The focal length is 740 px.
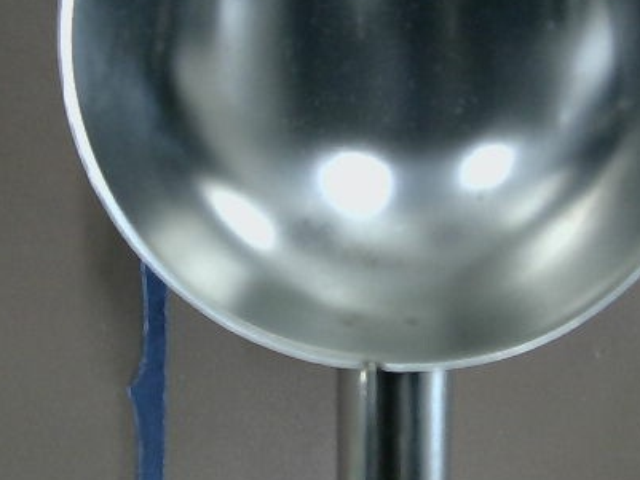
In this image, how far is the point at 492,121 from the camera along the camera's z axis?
13.9 centimetres

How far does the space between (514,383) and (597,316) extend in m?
0.029

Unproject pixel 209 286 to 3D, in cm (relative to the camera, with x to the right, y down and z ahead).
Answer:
(-1.8, 0.7, 11.9)

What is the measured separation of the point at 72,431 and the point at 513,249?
12.6cm

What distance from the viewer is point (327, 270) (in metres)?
0.128

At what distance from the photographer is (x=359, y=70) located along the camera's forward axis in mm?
138

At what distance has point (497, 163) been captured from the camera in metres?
0.139

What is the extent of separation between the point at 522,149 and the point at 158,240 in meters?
0.069

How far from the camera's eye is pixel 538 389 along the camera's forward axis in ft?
0.671

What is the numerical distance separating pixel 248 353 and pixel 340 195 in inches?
2.82

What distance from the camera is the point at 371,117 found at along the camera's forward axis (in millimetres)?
138

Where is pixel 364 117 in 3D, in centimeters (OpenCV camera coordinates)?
(0.8, -2.3, 13.8)

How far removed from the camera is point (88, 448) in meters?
0.195

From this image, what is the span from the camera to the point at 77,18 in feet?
0.397

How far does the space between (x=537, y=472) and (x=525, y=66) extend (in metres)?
0.126

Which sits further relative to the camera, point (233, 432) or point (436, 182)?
point (233, 432)

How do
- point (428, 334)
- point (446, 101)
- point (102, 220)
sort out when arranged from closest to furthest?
1. point (428, 334)
2. point (446, 101)
3. point (102, 220)

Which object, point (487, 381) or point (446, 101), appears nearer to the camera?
point (446, 101)

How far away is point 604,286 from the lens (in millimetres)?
133

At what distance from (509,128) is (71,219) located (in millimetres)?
104

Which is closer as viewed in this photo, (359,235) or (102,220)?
(359,235)

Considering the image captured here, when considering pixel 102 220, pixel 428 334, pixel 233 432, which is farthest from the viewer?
pixel 233 432

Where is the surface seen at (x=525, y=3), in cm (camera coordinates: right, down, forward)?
(3.9, -4.5, 13.9)
